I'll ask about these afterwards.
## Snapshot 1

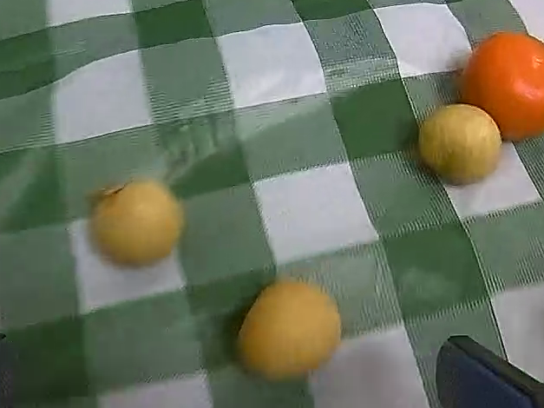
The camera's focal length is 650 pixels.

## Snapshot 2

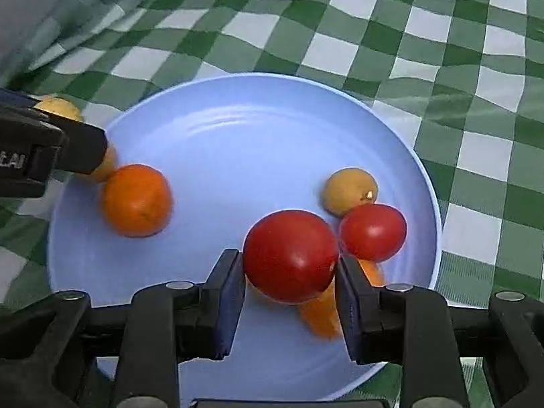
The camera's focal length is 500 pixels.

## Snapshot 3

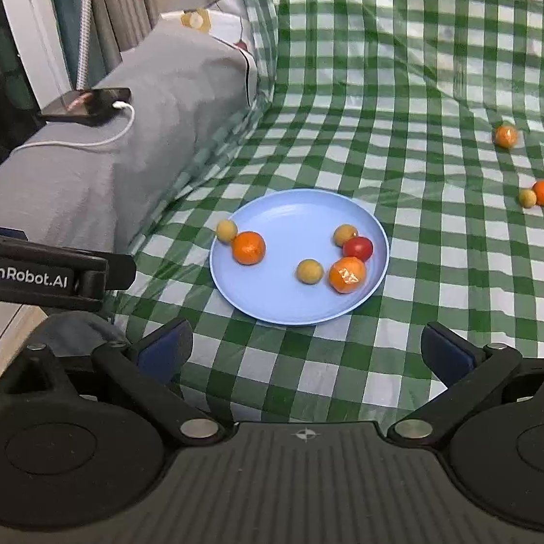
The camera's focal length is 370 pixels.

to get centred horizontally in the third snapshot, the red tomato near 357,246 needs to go left.
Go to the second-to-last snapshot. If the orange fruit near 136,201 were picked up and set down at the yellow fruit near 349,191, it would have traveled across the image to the right.
